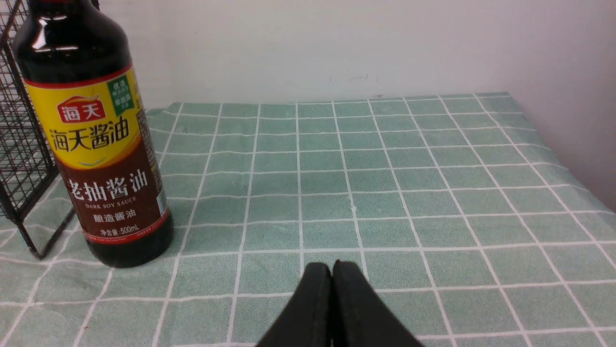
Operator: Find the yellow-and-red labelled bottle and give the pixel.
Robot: (98, 145)
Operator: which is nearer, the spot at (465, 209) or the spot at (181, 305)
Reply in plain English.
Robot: Looks like the spot at (181, 305).
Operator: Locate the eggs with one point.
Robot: I can't tell, because I don't see any eggs.
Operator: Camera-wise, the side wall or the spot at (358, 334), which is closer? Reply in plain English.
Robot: The spot at (358, 334).
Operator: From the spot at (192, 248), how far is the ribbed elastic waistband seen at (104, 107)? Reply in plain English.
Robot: This image doesn't seem to have a ribbed elastic waistband in it.
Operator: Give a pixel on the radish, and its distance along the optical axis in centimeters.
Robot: The camera can't see the radish from here.
